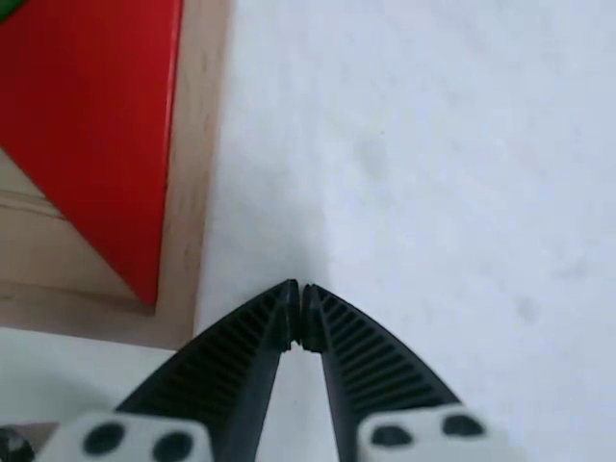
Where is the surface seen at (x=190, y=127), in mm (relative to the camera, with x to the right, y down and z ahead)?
(-27, -24, 107)

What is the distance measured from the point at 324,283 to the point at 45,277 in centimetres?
7.9

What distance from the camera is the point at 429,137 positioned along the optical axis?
0.112 meters

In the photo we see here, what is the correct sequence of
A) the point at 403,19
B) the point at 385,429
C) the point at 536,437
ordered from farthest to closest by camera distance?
the point at 536,437, the point at 403,19, the point at 385,429

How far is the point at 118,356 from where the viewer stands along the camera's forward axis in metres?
0.136

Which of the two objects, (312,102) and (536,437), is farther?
(536,437)

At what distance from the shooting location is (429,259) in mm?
126

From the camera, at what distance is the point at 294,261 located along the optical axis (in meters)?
0.126

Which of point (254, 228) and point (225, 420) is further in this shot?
point (254, 228)

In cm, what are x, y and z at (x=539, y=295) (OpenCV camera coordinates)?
(7.1, 2.1, 13.1)

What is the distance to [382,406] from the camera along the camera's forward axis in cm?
8.3

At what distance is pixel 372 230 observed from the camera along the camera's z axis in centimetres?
12.2

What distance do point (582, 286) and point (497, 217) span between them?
3.7cm

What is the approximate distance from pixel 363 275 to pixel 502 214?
0.138 feet

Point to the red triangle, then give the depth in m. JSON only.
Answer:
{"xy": [96, 125], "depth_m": 0.100}

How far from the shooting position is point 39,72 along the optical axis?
9.9 cm

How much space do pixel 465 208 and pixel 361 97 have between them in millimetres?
42

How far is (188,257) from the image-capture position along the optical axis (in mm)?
121
